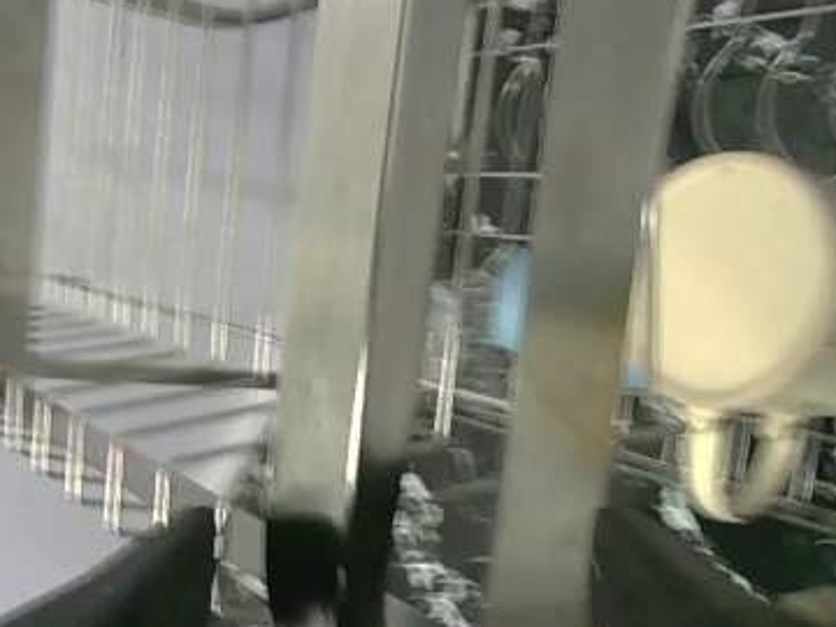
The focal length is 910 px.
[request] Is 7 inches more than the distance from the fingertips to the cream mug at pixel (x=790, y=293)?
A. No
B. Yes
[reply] A
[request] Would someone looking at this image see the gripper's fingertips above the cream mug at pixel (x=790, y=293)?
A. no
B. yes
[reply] A
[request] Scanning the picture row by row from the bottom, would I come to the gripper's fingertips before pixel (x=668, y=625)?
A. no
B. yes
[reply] A
